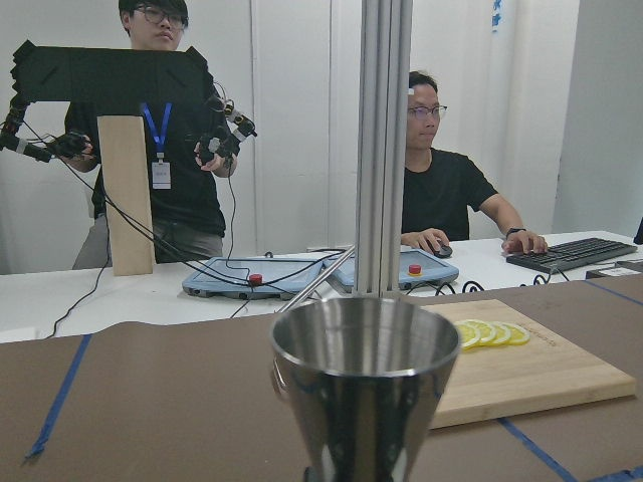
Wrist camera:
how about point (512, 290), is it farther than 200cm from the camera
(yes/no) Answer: no
